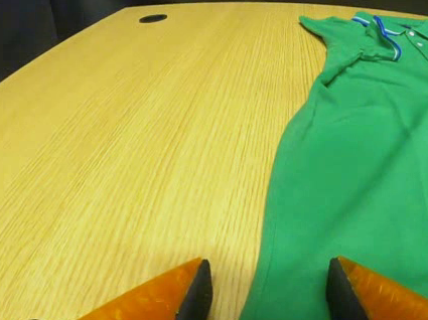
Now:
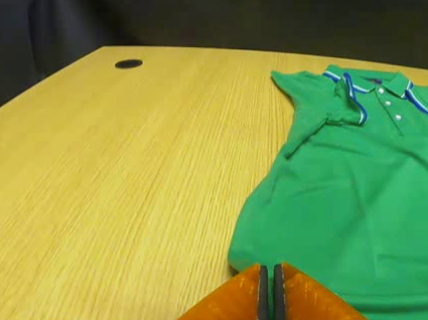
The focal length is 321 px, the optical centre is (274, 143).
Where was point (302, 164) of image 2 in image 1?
[341, 92]
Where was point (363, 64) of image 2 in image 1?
[390, 13]
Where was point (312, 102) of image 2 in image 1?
[344, 40]
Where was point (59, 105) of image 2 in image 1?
[84, 57]
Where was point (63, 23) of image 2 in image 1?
out of view
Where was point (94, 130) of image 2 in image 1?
[121, 74]
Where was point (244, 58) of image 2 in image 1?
[270, 8]
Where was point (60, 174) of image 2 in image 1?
[87, 114]
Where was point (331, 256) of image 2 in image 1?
[381, 176]
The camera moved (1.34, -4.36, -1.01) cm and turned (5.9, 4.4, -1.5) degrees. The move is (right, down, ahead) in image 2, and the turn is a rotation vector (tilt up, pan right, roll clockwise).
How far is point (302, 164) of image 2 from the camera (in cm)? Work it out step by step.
In image 1: (341, 92)
Lens distortion: too large to triangulate
Depth ≈ 31.0 cm
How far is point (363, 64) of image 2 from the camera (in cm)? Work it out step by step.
In image 1: (390, 13)
Lens distortion: too large to triangulate
Depth ≈ 63.9 cm
